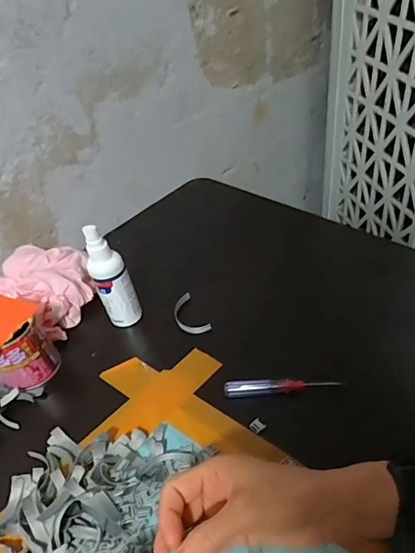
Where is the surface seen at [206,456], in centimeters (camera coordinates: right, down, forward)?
(0.0, 17.1, 37.5)

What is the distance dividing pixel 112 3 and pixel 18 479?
563 millimetres

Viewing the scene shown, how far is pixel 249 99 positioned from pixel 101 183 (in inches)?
14.67

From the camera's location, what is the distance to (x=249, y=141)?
906 mm

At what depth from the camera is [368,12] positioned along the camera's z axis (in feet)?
2.352

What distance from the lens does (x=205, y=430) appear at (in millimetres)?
400

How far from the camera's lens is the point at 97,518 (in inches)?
13.51

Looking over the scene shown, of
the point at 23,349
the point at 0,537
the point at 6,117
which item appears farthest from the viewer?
the point at 6,117

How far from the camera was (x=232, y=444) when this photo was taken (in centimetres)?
38.4

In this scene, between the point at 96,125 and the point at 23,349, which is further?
the point at 96,125

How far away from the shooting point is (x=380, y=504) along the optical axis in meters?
0.267

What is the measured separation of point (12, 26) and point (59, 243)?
9.54 inches

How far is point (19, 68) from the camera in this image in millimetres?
547

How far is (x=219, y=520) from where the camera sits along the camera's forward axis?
25.0cm

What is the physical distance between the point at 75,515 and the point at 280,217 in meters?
0.520

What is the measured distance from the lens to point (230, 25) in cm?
75.8

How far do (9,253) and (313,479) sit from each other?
1.609 ft

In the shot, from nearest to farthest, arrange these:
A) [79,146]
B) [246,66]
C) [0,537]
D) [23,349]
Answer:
[0,537]
[23,349]
[79,146]
[246,66]

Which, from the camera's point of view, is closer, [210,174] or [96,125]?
[96,125]

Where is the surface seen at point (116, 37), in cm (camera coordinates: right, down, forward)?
(-10.9, -29.4, 61.4)

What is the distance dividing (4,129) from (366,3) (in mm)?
572

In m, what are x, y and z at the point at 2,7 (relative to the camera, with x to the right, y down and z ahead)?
(-0.206, -0.270, 0.520)
